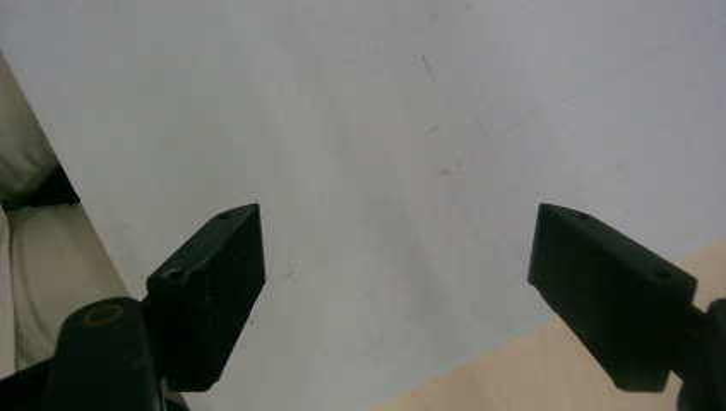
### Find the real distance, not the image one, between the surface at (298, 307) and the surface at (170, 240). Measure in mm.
Around 93 mm

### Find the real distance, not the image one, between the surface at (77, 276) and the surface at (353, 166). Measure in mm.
Around 310 mm

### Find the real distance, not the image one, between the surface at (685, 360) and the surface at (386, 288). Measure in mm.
Around 179 mm

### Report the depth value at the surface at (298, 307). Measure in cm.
Around 23.8 cm

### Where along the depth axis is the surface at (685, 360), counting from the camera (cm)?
Around 6.4 cm

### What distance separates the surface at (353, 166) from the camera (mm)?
Around 234 mm

